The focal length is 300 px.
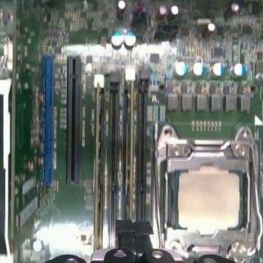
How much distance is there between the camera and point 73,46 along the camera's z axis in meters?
0.21

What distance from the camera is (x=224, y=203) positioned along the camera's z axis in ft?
0.70

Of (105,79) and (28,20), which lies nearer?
(28,20)

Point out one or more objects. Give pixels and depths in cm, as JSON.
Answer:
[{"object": "processor socket", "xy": [209, 198], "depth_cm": 21.4}, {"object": "green motherboard", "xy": [235, 40], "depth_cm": 21.9}]

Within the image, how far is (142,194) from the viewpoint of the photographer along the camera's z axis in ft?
0.71

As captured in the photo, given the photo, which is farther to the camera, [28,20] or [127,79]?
[127,79]

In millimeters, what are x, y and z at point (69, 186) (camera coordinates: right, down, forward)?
(-45, 40, 215)

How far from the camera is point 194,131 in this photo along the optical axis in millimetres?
219

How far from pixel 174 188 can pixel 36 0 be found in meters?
0.15

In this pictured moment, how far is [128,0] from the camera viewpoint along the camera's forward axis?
8.31 inches

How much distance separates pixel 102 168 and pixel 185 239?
77 millimetres

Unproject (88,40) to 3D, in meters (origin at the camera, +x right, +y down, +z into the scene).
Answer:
(-0.031, -0.066, 0.212)

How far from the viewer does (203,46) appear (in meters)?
0.22

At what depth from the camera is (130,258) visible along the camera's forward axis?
11.5 cm

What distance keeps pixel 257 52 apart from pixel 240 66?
2.1 cm

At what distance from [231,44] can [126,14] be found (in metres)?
0.08

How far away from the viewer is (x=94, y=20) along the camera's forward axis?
0.21 meters

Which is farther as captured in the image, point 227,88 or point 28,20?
point 227,88
